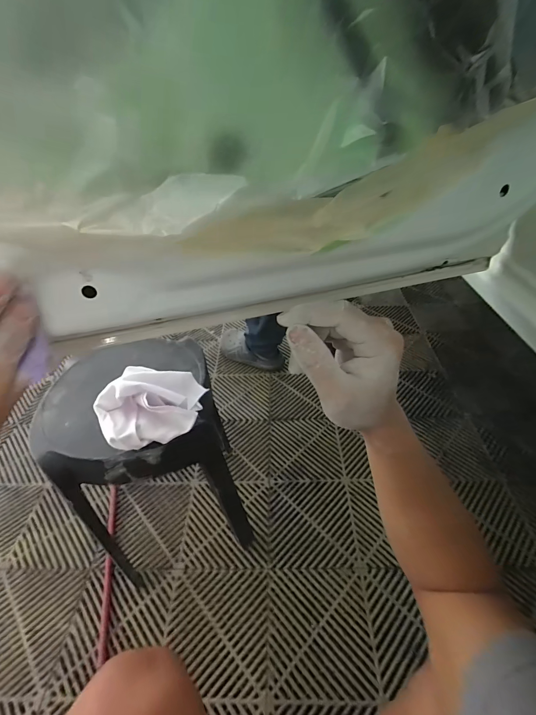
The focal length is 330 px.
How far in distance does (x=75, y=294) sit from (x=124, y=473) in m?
0.343

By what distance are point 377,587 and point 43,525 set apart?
2.659ft

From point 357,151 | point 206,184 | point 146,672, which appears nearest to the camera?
point 206,184

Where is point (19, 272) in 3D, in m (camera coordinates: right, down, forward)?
(-0.126, -0.043, 0.166)

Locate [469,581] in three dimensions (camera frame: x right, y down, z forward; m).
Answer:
(0.189, 0.210, 0.307)

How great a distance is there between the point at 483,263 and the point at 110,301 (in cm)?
40.7

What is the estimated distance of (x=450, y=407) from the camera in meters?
1.019

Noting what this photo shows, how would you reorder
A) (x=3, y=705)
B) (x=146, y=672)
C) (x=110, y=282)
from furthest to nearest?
(x=3, y=705), (x=146, y=672), (x=110, y=282)

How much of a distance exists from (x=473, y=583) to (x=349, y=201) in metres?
0.356

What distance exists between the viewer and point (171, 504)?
85.0 centimetres

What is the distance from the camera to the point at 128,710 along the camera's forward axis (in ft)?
0.793

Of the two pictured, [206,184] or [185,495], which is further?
[185,495]

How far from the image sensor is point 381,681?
0.582m

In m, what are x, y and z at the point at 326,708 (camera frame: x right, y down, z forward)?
(0.100, 0.606, 0.564)

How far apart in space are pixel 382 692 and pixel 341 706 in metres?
0.076

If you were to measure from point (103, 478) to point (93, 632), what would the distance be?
43.9 centimetres

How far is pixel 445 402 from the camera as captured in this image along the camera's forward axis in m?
1.044

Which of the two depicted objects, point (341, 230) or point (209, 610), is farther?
point (209, 610)

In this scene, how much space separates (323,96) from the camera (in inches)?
5.77

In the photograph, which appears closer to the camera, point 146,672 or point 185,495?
point 146,672

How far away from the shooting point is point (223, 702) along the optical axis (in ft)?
1.879

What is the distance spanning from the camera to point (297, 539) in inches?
30.41

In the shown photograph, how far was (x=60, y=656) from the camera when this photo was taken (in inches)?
24.81
